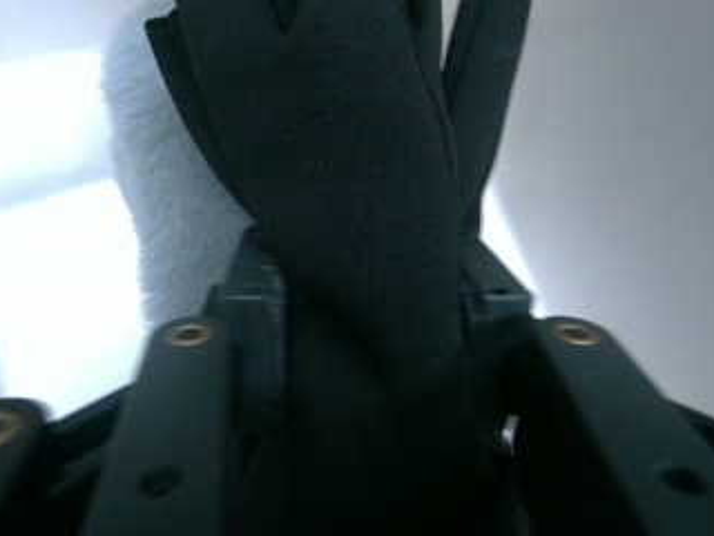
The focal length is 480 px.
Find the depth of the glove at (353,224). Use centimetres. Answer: 9 cm.
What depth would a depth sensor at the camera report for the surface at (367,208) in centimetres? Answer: 9 cm.
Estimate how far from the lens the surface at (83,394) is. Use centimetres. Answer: 15 cm.
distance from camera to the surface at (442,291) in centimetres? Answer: 9 cm.
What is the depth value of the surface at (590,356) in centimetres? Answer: 7 cm.
